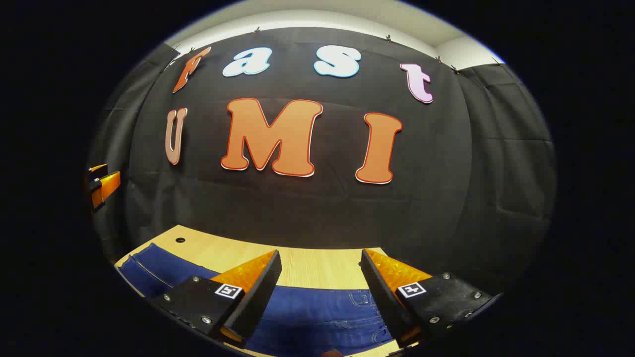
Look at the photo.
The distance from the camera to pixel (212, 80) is 43 centimeters.
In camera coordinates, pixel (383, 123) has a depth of 54 centimeters.
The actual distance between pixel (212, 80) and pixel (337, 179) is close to 73 centimeters.
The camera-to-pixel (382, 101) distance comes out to 51 centimeters.
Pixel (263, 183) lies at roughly 56 centimeters from the camera.
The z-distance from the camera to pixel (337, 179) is 58 centimeters.
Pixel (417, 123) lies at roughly 54 centimeters from the camera.
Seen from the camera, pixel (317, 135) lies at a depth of 53 centimeters.
